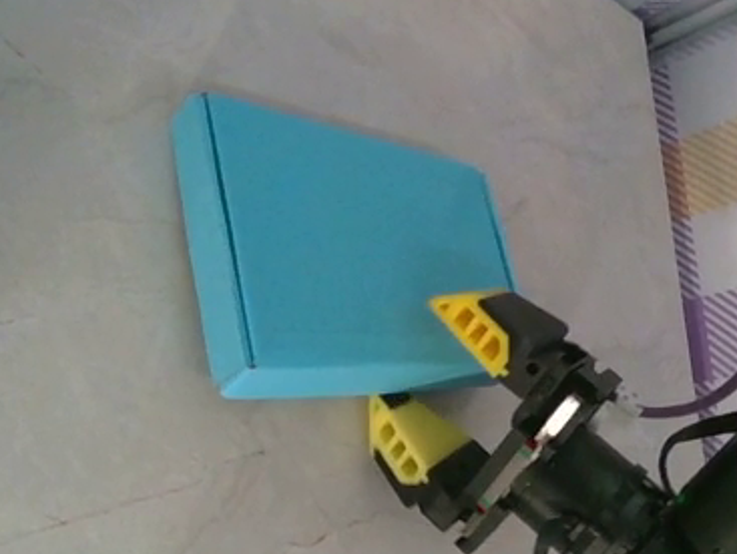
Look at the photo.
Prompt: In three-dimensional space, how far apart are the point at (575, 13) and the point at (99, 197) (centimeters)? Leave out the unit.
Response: 49.9

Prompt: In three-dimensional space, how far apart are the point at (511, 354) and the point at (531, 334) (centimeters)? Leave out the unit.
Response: 1.3

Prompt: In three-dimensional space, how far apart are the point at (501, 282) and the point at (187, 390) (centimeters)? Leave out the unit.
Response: 20.7

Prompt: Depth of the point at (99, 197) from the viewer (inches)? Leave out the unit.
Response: 14.0

